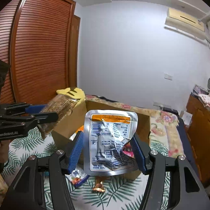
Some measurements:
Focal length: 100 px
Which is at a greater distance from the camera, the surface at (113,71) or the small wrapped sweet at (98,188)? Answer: The surface at (113,71) sits farther back.
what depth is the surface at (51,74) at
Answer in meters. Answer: 0.926m or so.
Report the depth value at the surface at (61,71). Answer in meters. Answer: Somewhere near 1.054m.
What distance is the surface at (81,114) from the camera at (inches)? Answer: About 17.9in.
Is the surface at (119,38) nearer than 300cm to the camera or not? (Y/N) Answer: Y
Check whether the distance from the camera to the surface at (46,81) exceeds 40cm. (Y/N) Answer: Y
